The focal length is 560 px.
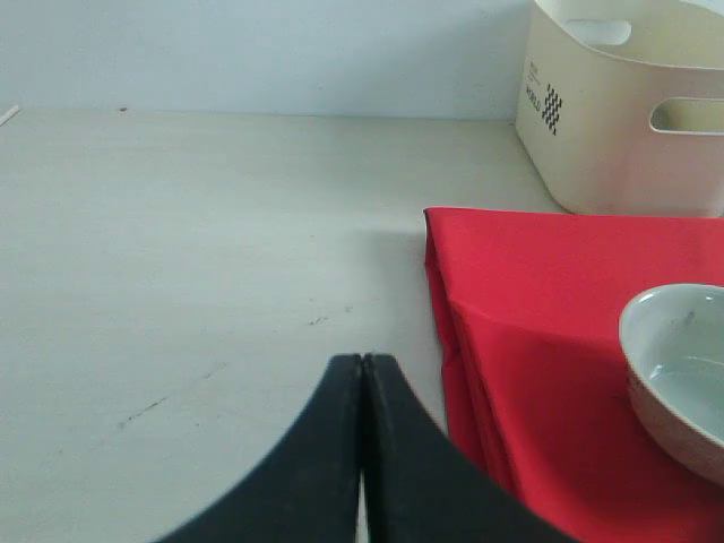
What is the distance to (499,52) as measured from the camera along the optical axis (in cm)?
60.1

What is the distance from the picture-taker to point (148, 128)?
0.600m

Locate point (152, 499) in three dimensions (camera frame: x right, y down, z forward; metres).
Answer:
(-0.098, 0.119, 0.264)

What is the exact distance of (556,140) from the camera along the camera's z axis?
0.488m

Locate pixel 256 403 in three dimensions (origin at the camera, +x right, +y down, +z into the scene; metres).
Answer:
(-0.058, 0.087, 0.311)

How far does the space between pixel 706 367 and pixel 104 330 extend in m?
0.353

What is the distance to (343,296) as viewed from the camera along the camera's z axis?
385 millimetres

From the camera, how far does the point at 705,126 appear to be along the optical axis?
47.5cm

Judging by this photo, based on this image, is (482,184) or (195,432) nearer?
(195,432)

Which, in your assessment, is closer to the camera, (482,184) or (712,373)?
(712,373)

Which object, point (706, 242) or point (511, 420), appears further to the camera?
point (706, 242)

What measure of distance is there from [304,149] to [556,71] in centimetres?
24.7

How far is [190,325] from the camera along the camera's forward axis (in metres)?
0.359

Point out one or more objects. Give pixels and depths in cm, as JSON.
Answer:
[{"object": "bowl", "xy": [679, 375], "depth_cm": 31.0}]

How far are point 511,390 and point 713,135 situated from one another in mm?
270

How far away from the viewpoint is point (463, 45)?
0.596 metres

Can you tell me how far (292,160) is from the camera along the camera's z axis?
0.551m

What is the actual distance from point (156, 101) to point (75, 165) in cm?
14.0
